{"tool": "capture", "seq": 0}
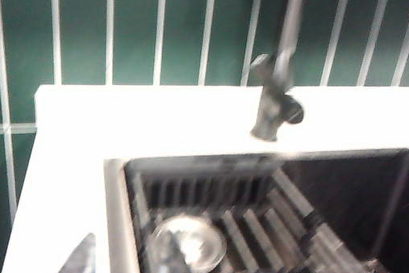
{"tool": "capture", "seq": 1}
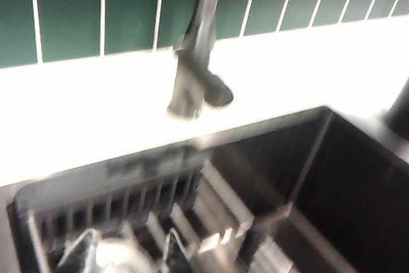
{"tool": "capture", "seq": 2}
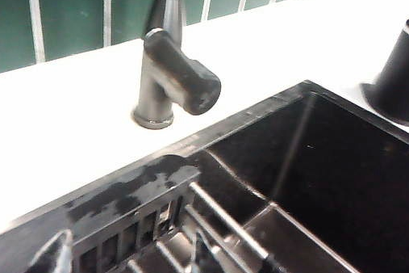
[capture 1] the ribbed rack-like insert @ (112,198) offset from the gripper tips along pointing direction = 217 mm
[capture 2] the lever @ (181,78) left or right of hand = Right
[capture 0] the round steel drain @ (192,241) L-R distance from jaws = Right: 36 mm
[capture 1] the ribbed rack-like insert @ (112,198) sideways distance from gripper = Left: 50 mm
